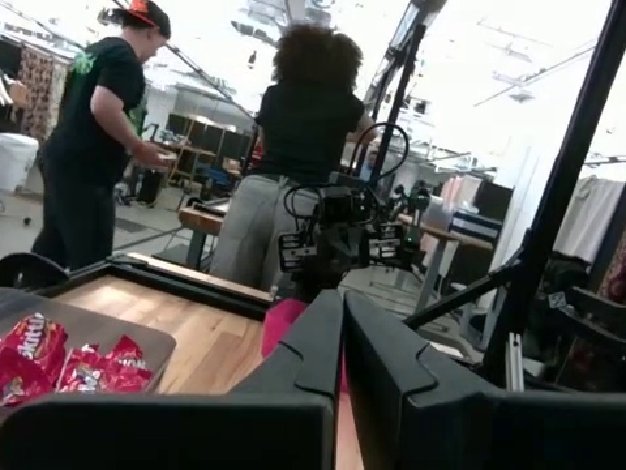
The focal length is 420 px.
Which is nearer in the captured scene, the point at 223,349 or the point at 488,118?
the point at 223,349

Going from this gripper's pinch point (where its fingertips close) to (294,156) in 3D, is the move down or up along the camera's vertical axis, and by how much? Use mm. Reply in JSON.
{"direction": "up", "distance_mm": 252}

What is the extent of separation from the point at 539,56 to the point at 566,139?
4.46 m

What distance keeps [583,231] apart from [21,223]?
15.401ft

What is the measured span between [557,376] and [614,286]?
2.280ft

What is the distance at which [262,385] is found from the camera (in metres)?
0.06

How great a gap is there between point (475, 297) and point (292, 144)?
2.321ft

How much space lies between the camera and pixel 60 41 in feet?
15.74

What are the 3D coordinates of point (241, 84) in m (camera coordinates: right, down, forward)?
(-0.892, -1.878, 5.266)

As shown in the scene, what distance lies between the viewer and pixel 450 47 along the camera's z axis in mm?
4700

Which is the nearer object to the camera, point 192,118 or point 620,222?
point 620,222

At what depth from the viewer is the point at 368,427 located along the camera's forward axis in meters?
0.08

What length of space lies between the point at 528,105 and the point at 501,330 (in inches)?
192.92

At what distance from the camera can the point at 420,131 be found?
4959 mm

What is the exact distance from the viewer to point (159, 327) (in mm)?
624

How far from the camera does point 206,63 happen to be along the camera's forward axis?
17.151 feet

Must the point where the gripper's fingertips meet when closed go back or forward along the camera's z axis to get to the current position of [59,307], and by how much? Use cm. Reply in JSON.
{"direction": "forward", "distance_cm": 30.4}

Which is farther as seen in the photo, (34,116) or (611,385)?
(34,116)

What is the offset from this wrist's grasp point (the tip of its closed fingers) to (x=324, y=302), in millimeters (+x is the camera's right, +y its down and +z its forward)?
(-6, -5, -14)

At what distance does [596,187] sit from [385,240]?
3.42 m

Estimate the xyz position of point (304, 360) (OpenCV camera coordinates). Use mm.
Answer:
(-1, 20, 68)

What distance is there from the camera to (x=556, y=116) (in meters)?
4.45

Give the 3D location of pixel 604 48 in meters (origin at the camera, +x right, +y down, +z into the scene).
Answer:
(0.474, -0.302, 0.691)

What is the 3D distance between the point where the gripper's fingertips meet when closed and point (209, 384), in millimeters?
453

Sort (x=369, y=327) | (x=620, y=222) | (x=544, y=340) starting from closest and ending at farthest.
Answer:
(x=369, y=327)
(x=544, y=340)
(x=620, y=222)

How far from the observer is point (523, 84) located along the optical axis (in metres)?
4.70

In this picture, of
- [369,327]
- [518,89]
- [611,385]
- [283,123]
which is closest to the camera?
[369,327]
